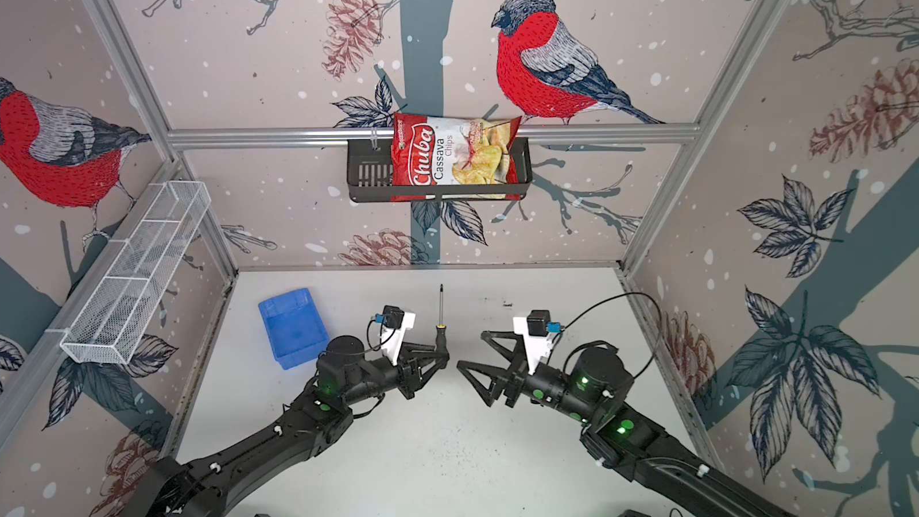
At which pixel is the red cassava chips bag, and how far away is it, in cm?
(426, 150), 88.8 cm
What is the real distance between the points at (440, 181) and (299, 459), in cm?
61.7
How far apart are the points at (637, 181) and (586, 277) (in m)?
0.287
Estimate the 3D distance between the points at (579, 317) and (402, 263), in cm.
74.8
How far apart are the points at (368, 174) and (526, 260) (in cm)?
57.7
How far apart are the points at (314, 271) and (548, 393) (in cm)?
83.7
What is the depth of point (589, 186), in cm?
107.8
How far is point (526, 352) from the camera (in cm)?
60.9
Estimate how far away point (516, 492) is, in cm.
83.8
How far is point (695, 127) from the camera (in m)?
0.931
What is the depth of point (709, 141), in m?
0.941
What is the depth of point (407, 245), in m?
1.225
